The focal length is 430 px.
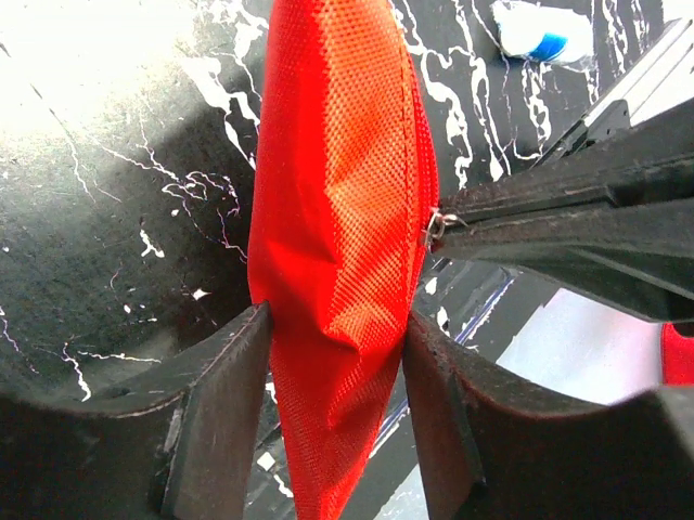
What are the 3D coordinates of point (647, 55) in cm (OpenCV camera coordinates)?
(35.0, -23.5, 47.6)

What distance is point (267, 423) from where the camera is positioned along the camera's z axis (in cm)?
25.4

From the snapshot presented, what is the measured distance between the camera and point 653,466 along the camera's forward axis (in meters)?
0.033

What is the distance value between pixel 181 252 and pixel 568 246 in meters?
0.170

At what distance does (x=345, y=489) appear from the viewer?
5.62 inches

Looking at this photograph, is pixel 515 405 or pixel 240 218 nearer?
pixel 515 405

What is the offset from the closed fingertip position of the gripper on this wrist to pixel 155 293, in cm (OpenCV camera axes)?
(-8.7, -0.4, 5.5)

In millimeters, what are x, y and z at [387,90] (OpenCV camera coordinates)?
(11, -40, 98)

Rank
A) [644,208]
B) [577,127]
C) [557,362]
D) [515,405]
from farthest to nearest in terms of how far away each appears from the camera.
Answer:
[557,362] → [577,127] → [644,208] → [515,405]

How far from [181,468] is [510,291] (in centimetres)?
36.1

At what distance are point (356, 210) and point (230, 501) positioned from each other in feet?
0.238

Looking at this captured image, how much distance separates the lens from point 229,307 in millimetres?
227

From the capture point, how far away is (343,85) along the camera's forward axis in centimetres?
9.5

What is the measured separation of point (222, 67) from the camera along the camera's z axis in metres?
0.207

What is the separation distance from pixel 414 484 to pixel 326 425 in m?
0.257

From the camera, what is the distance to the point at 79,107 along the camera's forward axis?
17.6cm

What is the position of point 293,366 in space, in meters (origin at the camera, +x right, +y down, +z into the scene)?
(-0.015, 0.034, 0.139)

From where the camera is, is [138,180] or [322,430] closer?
[322,430]

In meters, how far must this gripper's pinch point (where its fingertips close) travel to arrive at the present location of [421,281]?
0.175

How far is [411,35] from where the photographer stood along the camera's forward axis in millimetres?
272

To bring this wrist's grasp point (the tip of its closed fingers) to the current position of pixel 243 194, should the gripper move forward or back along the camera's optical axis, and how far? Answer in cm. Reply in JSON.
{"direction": "forward", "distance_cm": 7.4}

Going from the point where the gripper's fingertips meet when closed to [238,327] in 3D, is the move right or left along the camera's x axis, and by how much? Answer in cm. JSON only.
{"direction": "left", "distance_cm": 2.7}

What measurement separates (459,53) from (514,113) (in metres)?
0.079

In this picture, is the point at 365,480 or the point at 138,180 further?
the point at 365,480

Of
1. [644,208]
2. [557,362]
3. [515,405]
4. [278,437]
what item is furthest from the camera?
[557,362]

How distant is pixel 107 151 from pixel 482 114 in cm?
26.0

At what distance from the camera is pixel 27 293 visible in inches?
6.87
